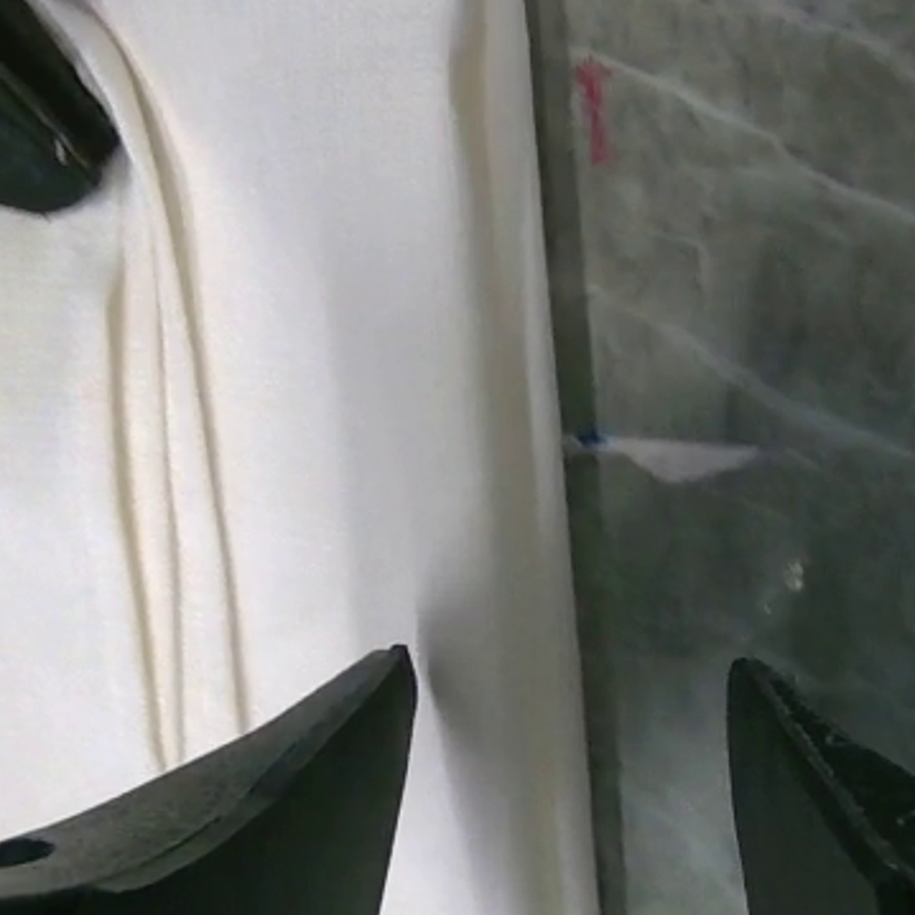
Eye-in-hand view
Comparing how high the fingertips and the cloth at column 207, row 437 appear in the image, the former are lower.
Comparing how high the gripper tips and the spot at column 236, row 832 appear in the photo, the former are higher.
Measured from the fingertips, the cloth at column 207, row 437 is 8cm away.
